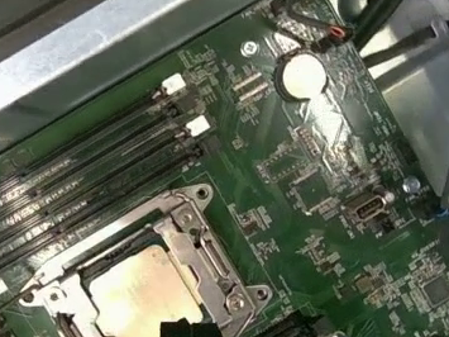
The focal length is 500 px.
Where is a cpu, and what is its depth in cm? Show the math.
Location: (139, 293)
Endpoints: (102, 330), (181, 277)
Apparent size = sqrt((181 - 102)**2 + (330 - 277)**2) = 95 px
Real size ~ 4.4 cm
Distance = focal length * real size / apparent size = 500 * 4.4 / 95 = 23.2 cm
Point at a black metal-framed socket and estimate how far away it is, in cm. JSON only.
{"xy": [199, 223], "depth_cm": 23.2}
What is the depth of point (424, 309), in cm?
24.5
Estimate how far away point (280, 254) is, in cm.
24.0
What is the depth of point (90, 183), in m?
0.23
